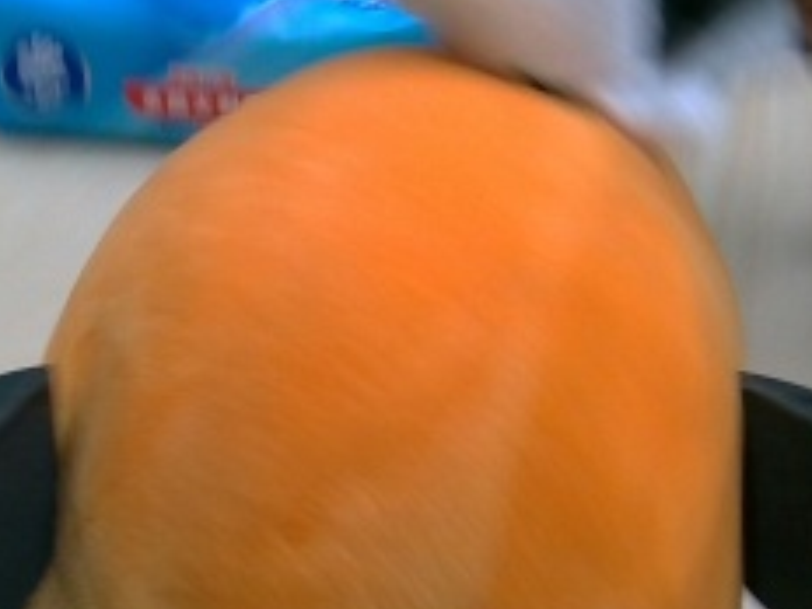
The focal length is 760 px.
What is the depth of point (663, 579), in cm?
7.4
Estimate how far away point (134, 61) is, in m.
0.279
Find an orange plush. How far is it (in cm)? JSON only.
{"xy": [393, 362], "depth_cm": 7.2}
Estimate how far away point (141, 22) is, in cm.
27.3
